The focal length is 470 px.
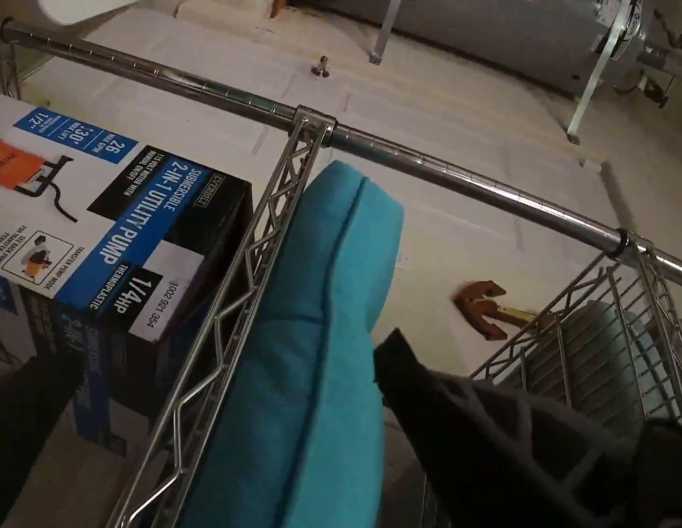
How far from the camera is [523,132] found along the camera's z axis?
1862mm

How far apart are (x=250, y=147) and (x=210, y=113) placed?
196 mm

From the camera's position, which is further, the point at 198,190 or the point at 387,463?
the point at 387,463

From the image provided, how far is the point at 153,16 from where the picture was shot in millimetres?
1630

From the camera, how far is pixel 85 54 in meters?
0.421

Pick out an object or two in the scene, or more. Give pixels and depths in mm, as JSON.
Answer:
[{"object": "cushion", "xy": [305, 405], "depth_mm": 226}]

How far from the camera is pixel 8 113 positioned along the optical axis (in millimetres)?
381

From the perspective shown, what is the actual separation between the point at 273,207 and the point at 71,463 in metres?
0.537

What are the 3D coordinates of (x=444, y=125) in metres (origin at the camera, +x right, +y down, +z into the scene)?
(0.383, -0.498, 1.727)

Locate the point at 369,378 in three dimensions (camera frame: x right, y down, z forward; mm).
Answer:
(17, 62, 260)

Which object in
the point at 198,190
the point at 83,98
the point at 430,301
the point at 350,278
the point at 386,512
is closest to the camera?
the point at 350,278

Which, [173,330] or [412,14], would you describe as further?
[412,14]

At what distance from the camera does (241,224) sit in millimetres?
407

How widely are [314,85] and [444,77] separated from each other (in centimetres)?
59.7

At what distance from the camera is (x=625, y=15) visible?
1762 mm

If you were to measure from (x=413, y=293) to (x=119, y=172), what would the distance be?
0.793 m

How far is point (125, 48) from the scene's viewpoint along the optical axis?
4.715 feet

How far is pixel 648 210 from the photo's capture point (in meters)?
1.742
